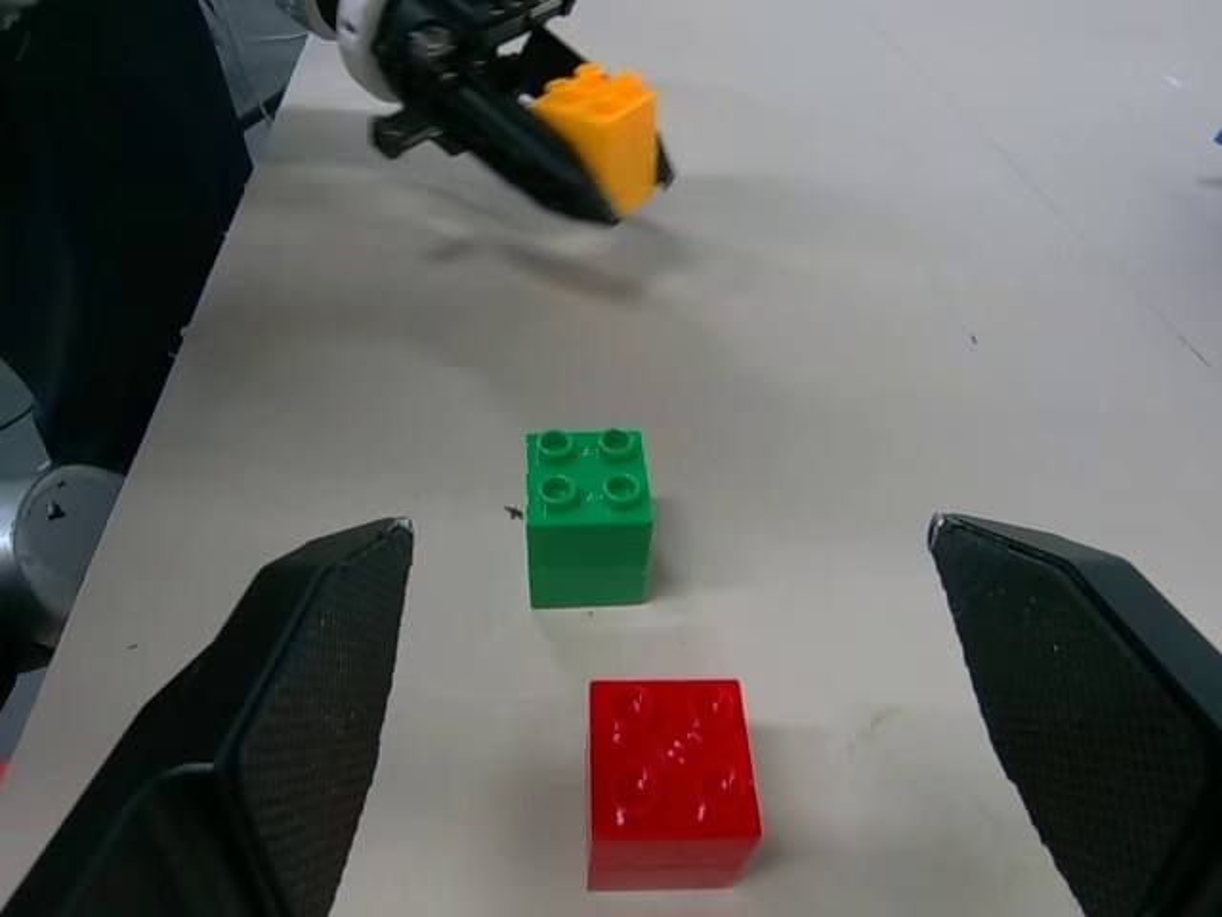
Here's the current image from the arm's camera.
**At a constant speed, which of the red cube at 673,782 or the carried cube at 598,138 would the camera reach later if heading straight for it?**
the carried cube

**In top-left-origin pixel coordinates, is the y of the carried cube at 598,138 minus the y of the red cube at 673,782 negative or positive?**
negative

**A helper must lay a rope straight from the camera to one object. Which requires the longest rope, the red cube at 673,782 or the carried cube at 598,138?**
the carried cube

